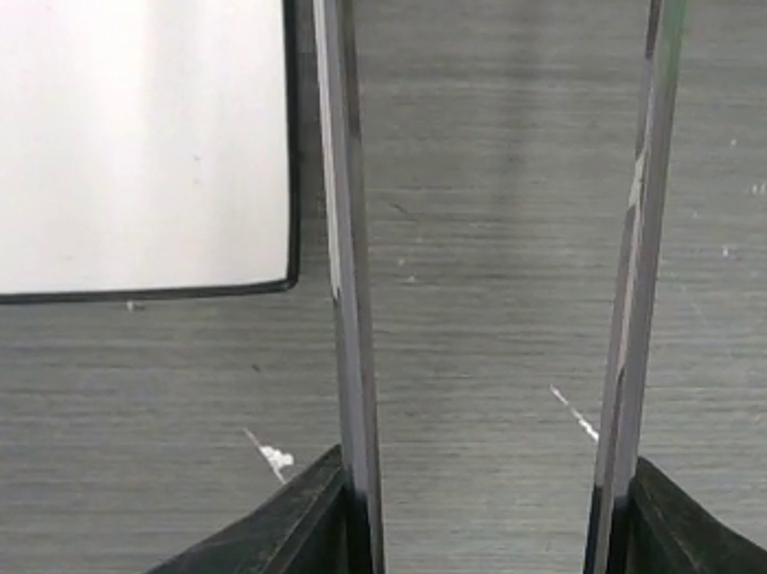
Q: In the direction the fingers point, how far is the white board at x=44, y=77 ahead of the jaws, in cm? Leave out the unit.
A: 14.8
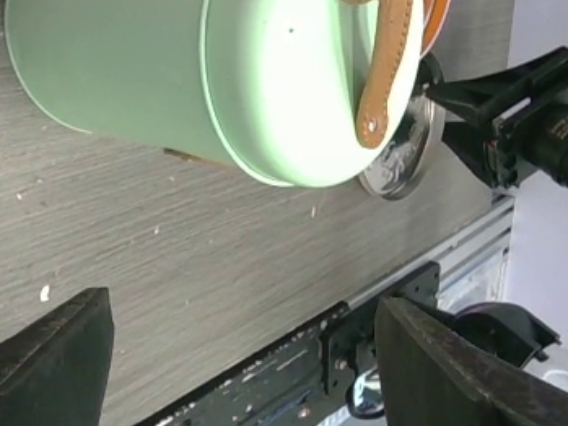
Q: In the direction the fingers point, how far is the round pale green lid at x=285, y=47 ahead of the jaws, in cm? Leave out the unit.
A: 9.1
